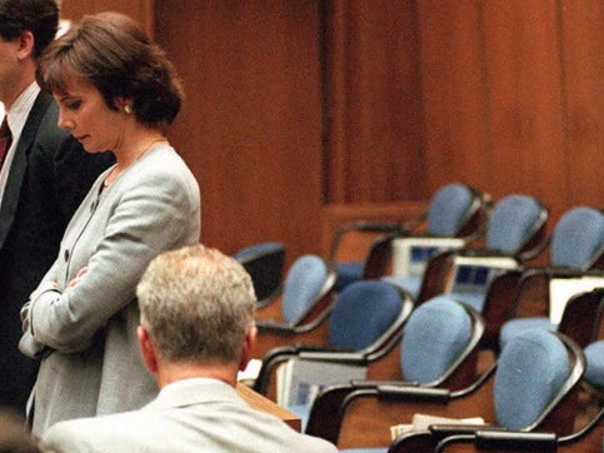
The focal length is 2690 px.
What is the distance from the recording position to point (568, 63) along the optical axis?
46.5ft

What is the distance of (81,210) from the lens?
522 cm

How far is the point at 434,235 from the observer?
48.7 ft

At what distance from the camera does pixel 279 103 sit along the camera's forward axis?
18.2m

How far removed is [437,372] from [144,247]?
3825 mm

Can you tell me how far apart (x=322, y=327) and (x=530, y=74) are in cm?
393

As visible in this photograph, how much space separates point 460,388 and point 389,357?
3.47ft

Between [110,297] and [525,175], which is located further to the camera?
[525,175]

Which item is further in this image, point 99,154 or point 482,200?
point 482,200

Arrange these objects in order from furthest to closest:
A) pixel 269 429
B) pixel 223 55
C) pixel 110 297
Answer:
pixel 223 55 > pixel 110 297 > pixel 269 429

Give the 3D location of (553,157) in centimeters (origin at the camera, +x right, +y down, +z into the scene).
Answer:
(136, -38, 1455)

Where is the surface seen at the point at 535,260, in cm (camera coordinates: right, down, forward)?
(120, 18, 1381)

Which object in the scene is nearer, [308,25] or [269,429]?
[269,429]

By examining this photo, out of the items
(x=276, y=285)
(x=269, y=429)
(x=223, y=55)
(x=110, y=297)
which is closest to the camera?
(x=269, y=429)

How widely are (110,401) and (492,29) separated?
11037 millimetres

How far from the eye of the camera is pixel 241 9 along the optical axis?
59.0 feet

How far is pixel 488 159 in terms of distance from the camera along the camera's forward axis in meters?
15.9

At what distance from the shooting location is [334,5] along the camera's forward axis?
57.4 ft

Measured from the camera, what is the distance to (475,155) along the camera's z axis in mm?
16161

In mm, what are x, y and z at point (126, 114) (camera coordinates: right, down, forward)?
(-327, -209, 5028)

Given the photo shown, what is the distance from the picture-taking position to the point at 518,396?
7574mm

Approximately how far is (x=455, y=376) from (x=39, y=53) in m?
2.95

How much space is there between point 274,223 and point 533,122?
12.3 ft
